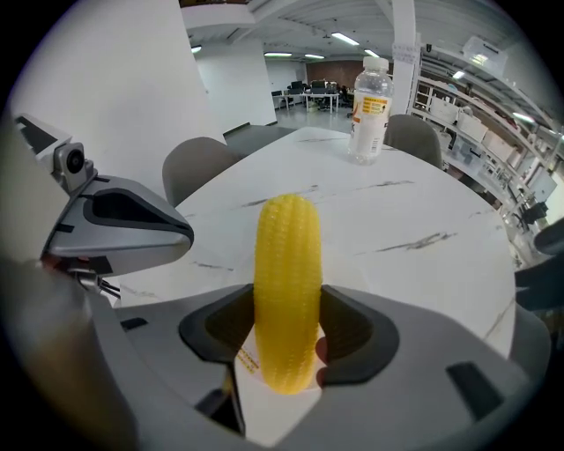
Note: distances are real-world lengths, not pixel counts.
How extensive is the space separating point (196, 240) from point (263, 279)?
0.554 feet

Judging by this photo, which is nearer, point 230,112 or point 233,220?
point 233,220

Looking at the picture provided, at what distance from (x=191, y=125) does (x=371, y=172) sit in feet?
3.426

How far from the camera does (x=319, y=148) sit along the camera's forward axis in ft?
0.994

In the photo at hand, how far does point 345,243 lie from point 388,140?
2.208 ft

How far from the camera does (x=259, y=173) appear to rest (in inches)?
10.64

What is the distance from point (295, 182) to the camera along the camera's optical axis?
0.234m

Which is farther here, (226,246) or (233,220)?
(233,220)

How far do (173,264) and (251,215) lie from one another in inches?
6.03

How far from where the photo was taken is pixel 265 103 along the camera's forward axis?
3227mm

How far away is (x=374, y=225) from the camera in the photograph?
0.163 metres

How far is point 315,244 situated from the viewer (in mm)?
91

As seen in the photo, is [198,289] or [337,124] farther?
[337,124]

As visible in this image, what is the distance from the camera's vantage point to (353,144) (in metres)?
0.216

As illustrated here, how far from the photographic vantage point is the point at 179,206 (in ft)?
0.831

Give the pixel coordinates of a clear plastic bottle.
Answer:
(369, 99)

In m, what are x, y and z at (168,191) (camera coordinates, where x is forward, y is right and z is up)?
(0.401, -0.442, 0.116)

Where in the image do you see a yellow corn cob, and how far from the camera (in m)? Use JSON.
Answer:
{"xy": [287, 292], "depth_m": 0.078}

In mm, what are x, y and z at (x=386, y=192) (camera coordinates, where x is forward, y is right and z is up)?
(192, 171, 51)
